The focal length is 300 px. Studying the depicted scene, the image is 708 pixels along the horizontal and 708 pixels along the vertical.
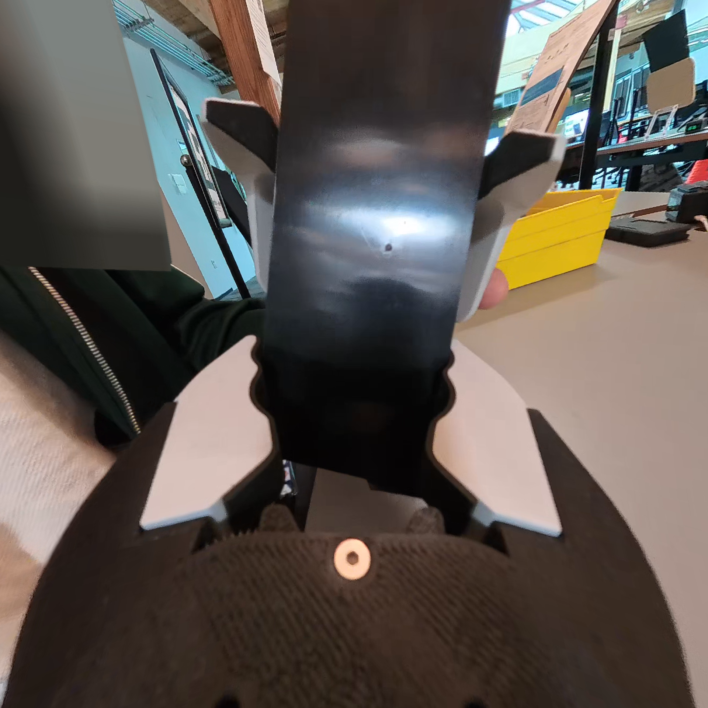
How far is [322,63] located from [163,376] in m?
0.272

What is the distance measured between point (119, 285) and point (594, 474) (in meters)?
0.395

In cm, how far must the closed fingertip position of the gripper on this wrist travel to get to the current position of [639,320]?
34.8

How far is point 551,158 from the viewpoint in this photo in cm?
7.9

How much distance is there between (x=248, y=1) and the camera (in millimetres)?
1321

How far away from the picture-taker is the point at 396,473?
0.115 meters

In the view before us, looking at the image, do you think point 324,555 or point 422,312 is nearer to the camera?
point 324,555

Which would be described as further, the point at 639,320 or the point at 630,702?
the point at 639,320

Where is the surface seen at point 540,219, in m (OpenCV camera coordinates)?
(0.249, -0.180, 0.397)

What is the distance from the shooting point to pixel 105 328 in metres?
0.234

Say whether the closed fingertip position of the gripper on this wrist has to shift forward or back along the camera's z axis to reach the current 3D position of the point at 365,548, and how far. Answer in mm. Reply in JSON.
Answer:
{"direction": "back", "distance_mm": 93}

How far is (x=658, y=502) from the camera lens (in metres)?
0.166

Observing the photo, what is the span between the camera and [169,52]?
3.807 metres

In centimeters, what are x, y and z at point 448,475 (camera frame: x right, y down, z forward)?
(2.2, 2.8, 6.9)

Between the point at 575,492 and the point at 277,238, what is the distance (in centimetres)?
10.7

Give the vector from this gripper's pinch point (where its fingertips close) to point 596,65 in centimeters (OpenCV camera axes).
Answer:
(93.1, -110.0, 99.5)

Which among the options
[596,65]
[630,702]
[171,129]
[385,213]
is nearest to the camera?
[630,702]

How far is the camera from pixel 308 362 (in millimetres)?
107

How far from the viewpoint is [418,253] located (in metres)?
0.097

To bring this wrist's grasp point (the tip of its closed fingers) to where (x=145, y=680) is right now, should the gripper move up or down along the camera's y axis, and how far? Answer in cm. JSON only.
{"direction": "down", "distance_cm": 4.9}

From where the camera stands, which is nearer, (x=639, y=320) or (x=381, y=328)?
(x=381, y=328)

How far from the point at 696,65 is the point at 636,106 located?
276.8 cm

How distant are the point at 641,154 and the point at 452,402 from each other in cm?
311.3

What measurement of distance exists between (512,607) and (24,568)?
26.1 cm

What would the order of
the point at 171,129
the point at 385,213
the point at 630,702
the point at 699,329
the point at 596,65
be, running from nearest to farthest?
the point at 630,702
the point at 385,213
the point at 699,329
the point at 596,65
the point at 171,129

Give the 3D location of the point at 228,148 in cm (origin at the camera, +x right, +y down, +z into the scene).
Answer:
(-4.1, -6.7, 9.7)

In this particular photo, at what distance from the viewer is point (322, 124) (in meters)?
0.090
